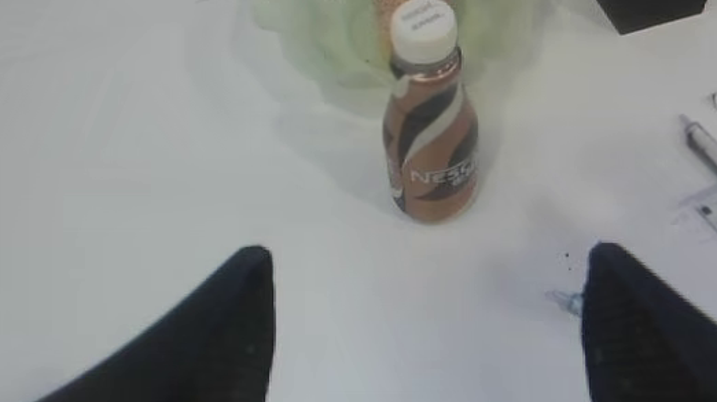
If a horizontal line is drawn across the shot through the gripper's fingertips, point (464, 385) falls below it.
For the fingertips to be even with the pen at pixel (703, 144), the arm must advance 13 inches.
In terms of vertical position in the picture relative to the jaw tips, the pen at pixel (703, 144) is further up.
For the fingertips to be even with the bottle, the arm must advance 9 inches.
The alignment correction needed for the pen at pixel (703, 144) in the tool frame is 7 inches right and 4 inches down.
